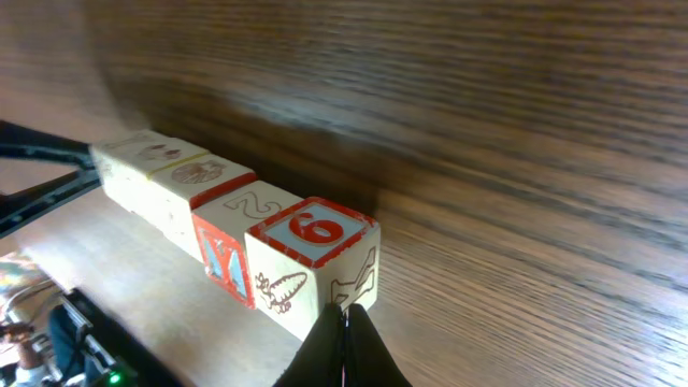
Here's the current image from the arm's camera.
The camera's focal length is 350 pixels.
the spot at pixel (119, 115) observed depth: 20 cm.
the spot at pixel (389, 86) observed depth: 10 cm.
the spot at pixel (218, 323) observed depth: 25 cm.
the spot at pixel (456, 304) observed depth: 12 cm.
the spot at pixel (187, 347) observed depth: 31 cm.
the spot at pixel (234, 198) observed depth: 12 cm.
